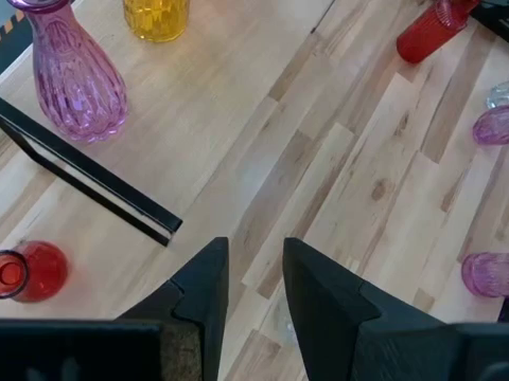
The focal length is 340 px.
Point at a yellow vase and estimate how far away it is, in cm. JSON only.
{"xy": [157, 17], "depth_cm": 30.2}
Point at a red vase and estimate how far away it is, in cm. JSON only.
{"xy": [22, 271], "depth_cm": 31.3}
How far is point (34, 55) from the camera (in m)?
0.223
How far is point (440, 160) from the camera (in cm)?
54.4
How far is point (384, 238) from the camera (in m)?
0.497
